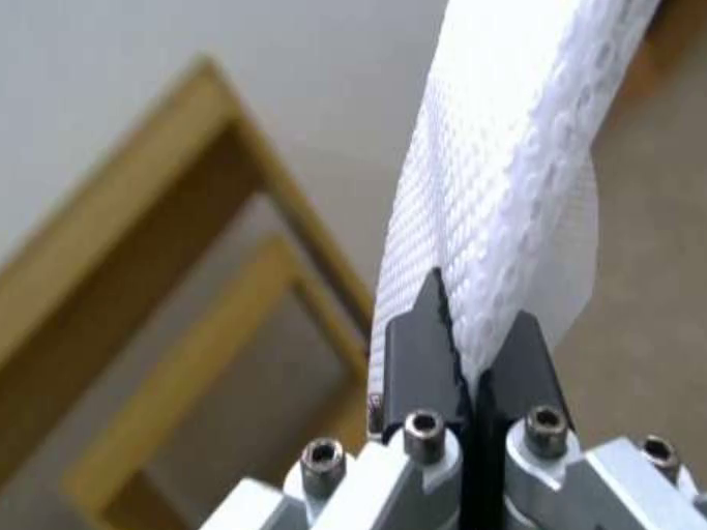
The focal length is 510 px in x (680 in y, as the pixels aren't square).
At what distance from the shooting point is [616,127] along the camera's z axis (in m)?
1.473

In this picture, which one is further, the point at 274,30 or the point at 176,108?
the point at 274,30

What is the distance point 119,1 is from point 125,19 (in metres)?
0.036

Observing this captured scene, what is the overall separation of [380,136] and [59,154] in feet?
2.974

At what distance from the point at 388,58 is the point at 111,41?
800 millimetres

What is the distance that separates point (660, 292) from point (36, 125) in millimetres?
1539

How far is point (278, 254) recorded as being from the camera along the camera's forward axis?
3.533 ft

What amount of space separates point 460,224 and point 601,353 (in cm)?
84.7

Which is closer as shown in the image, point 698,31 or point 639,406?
point 639,406

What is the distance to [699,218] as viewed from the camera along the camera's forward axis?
2.951 feet

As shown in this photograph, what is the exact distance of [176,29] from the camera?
5.016 feet

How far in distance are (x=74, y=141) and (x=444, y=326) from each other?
158.0 centimetres

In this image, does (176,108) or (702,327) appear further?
(176,108)

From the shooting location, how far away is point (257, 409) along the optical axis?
1.580 m

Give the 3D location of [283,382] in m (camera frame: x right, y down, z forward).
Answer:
(-0.216, 0.275, 1.598)

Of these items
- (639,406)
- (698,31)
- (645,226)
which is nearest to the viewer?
(639,406)

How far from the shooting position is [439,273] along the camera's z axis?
13.5 centimetres

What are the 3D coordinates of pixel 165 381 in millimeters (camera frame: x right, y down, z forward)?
(-369, 174, 1037)

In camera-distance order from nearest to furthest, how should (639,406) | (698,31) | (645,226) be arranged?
(639,406), (645,226), (698,31)

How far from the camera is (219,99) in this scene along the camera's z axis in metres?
1.063

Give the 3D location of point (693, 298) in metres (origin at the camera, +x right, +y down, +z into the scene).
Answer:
(0.559, 0.040, 0.778)

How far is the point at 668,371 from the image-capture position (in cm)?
71.5

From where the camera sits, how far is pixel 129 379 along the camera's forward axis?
4.918ft
